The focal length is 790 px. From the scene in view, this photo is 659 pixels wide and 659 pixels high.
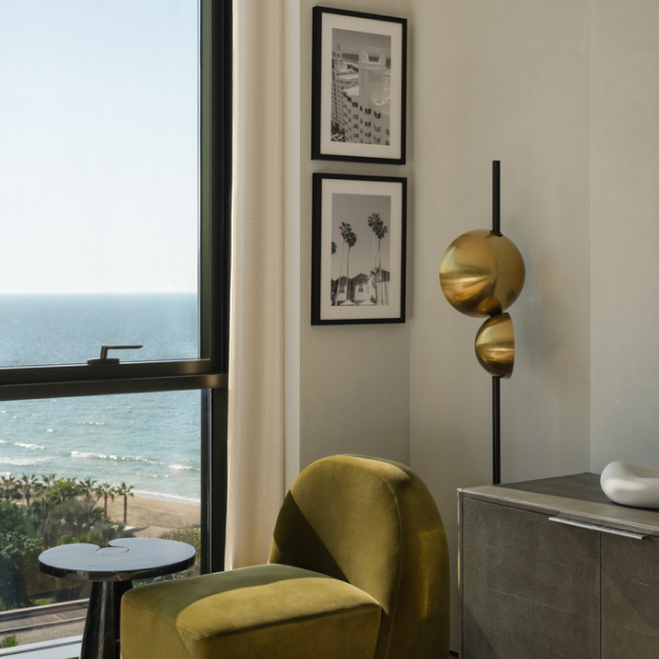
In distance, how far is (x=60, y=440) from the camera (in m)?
2.74

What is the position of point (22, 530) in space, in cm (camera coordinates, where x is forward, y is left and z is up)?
(266, 104, -68)

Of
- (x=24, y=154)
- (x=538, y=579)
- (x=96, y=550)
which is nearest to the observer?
(x=538, y=579)

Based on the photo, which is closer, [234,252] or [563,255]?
[563,255]

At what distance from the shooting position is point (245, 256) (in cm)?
291

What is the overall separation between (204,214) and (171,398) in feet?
2.34

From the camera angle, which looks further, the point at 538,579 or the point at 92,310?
the point at 92,310

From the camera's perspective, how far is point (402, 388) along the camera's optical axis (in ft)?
10.2

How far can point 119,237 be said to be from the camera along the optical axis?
2.86 meters

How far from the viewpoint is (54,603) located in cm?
270

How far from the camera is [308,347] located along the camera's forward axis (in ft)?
9.50

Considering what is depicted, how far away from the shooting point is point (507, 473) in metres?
2.67

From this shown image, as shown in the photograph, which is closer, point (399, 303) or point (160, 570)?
point (160, 570)

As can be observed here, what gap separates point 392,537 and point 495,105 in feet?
4.93

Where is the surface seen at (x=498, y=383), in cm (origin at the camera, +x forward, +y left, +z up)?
(246, -53, -17)

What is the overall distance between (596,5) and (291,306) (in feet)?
4.62

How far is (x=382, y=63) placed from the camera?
2975 mm

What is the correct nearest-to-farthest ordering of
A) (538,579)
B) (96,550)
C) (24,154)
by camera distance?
1. (538,579)
2. (96,550)
3. (24,154)

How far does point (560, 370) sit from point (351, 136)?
3.78 ft

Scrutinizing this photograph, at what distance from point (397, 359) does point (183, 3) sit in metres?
1.57

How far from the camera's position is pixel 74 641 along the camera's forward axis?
2.73 meters

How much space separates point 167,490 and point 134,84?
1492 mm

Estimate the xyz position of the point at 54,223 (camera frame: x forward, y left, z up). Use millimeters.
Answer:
(2750, 959, 368)
